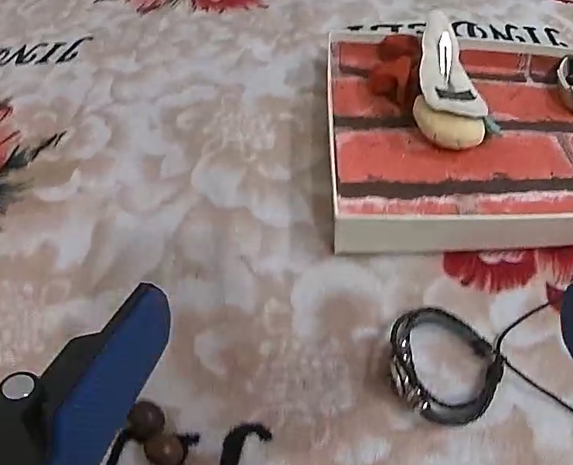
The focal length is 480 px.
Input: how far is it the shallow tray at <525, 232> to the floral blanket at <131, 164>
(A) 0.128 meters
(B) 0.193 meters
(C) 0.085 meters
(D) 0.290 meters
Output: (D) 0.290 meters
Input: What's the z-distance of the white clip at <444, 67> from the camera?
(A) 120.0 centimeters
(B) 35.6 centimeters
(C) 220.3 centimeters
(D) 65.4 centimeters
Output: (B) 35.6 centimeters
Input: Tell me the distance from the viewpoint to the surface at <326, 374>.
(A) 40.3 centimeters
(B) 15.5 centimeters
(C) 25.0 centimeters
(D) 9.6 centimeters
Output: (C) 25.0 centimeters
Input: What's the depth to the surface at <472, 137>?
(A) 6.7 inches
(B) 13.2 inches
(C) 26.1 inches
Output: (B) 13.2 inches
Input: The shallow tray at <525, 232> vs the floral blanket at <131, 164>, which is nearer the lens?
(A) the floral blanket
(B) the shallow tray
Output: (B) the shallow tray
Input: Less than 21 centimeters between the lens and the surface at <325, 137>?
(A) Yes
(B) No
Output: (B) No
